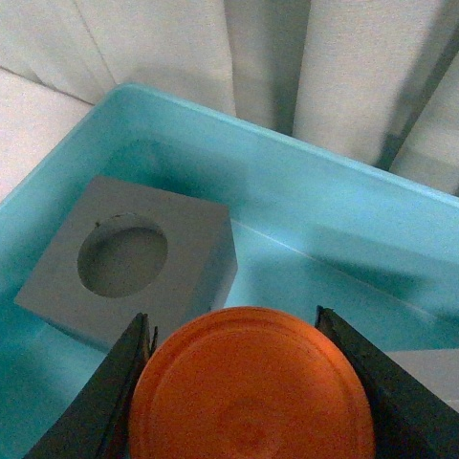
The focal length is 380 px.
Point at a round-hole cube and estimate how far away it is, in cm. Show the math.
Location: (130, 263)
Edges: (103, 345), (161, 191)
Apparent span = sqrt((161 - 103)^2 + (345 - 191)^2) = 165 px
Real span: about 9.4 cm
Depth = focal length * real span / apparent span = 380 * 9.4 / 165 = 21.6 cm
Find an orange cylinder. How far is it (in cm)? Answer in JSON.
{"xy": [252, 387], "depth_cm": 7.1}
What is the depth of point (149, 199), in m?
0.229
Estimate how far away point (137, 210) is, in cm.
22.6
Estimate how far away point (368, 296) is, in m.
0.257
